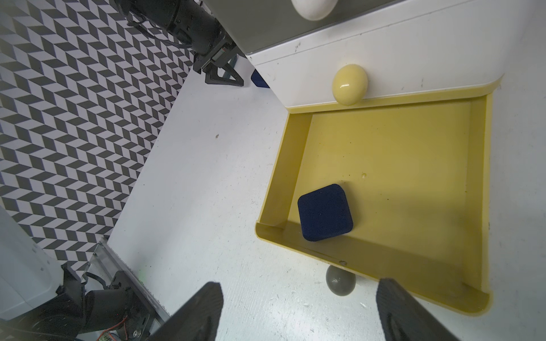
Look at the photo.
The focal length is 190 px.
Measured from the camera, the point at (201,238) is 34 cm away.
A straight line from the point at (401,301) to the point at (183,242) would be 38 cm long.
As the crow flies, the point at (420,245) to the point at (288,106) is 19 cm.
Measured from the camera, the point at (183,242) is 36 cm away.
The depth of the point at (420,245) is 18 cm.
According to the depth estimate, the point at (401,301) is 7 cm from the camera.
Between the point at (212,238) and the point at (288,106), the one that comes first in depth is the point at (288,106).
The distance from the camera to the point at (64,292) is 29 cm.
